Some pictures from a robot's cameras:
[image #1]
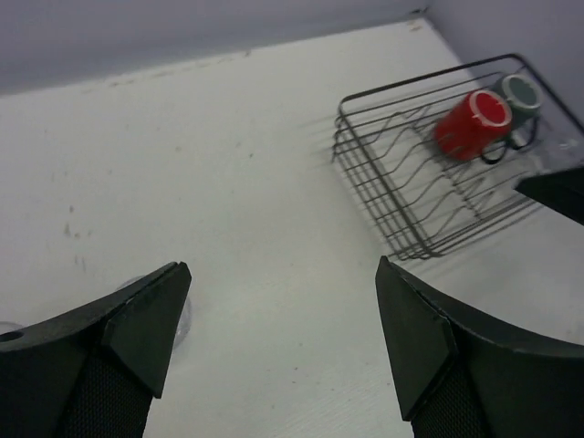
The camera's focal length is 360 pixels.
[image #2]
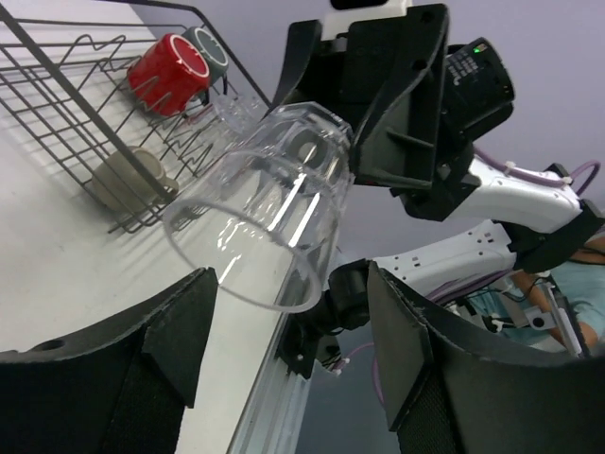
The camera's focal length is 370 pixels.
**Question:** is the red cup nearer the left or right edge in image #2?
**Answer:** left

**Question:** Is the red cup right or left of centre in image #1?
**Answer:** right

